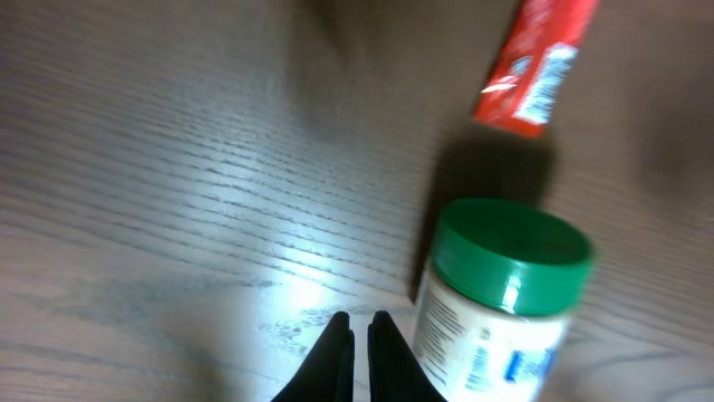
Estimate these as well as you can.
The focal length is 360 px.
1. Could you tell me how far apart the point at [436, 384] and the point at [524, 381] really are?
Approx. 4 cm.
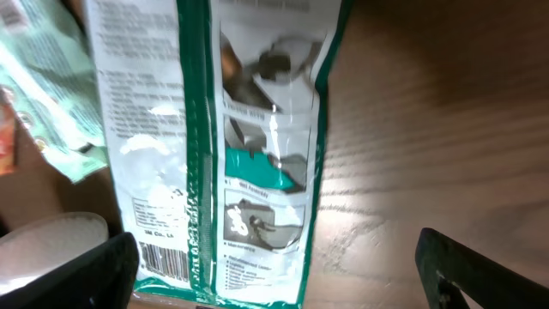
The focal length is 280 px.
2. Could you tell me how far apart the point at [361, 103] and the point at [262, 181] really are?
Approx. 7 cm.
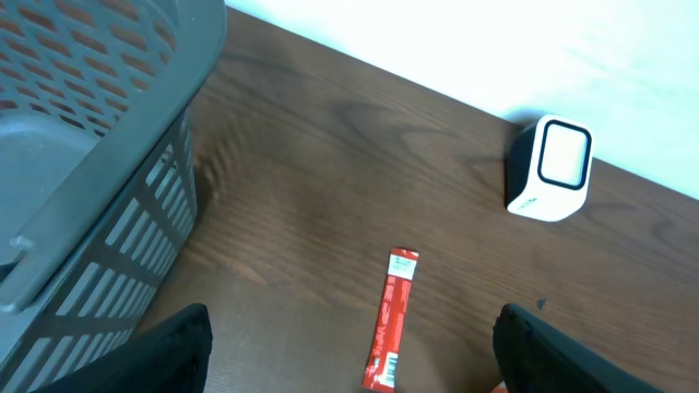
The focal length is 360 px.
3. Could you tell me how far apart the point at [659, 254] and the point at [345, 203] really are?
Approx. 49 cm.
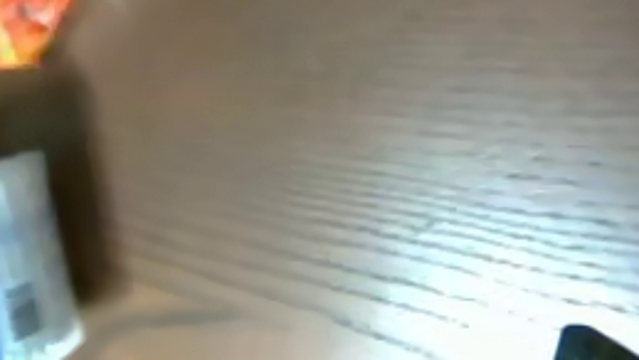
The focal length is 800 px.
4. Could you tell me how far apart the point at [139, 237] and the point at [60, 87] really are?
Approx. 7 cm.
